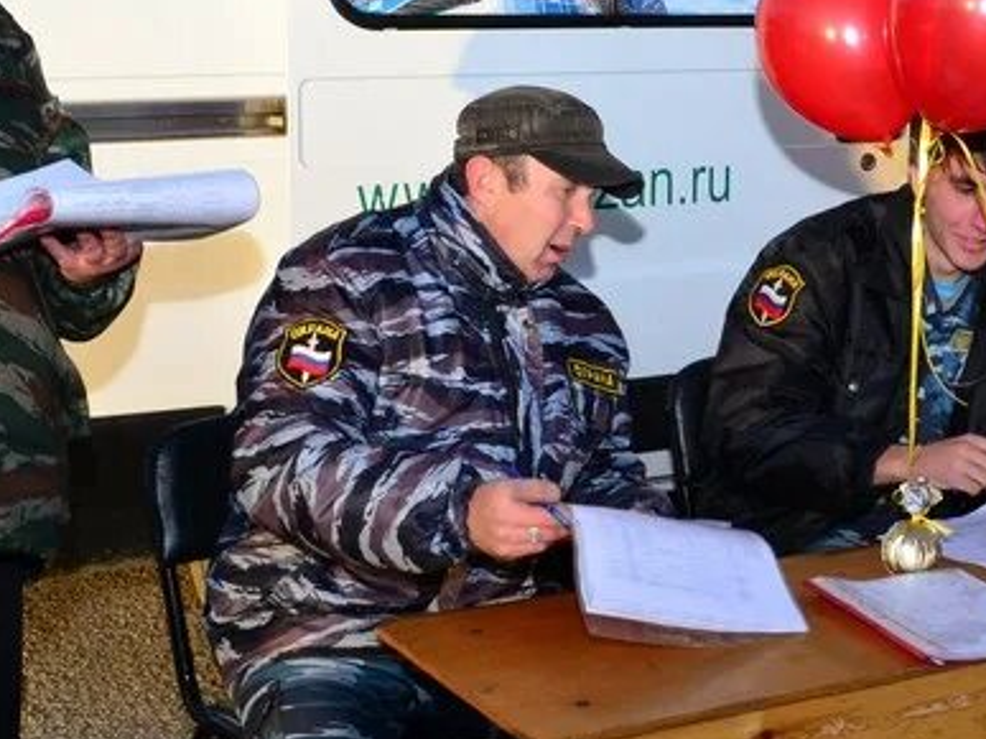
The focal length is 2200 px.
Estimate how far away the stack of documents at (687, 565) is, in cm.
308.0
